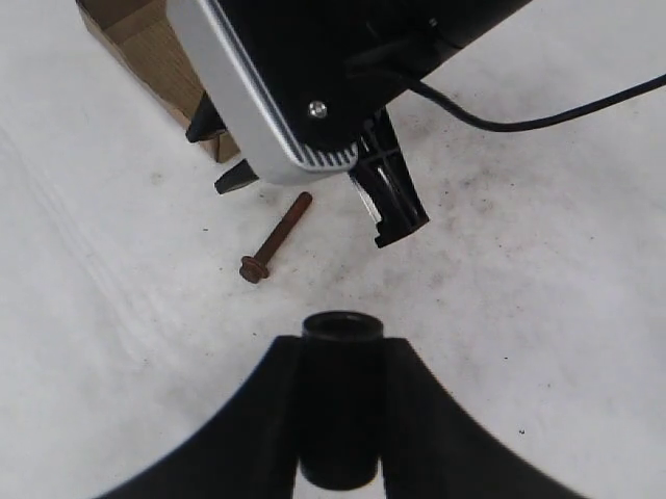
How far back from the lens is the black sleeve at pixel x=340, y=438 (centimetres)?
Approximately 10.6cm.

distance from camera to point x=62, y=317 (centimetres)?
Approximately 30.3cm.

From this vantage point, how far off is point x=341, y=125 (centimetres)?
Approximately 15.8cm.

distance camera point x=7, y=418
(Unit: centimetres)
Approximately 27.8cm.

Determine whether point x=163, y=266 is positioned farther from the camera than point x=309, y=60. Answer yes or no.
Yes.

